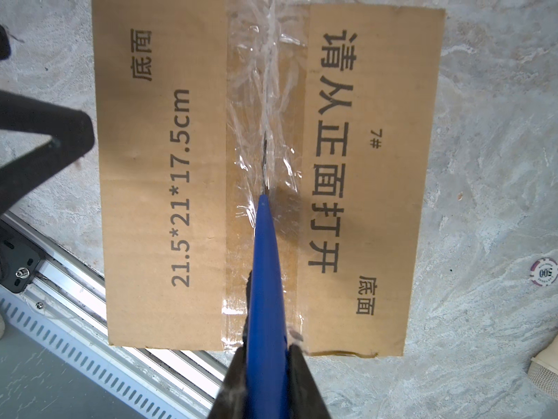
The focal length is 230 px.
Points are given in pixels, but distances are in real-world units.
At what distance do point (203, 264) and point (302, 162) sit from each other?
0.091m

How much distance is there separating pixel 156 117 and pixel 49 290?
1.163 ft

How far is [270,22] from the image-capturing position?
0.482ft

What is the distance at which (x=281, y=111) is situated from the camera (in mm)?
151

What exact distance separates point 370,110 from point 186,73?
0.116 m

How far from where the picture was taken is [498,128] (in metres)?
0.355

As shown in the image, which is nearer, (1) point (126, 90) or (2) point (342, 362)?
(1) point (126, 90)

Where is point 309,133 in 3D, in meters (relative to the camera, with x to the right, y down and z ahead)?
(0.018, -0.044, 0.153)

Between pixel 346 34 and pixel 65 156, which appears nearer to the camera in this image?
pixel 65 156

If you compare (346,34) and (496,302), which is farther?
(496,302)

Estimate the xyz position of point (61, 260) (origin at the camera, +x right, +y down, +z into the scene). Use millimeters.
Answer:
(-316, 69, 316)

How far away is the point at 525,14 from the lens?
13.74 inches

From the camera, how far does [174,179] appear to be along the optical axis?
0.486 ft

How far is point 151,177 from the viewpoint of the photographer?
147 millimetres

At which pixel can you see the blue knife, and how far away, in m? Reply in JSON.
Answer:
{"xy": [264, 276], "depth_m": 0.094}

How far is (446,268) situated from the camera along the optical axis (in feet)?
1.189

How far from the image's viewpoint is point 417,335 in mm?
366
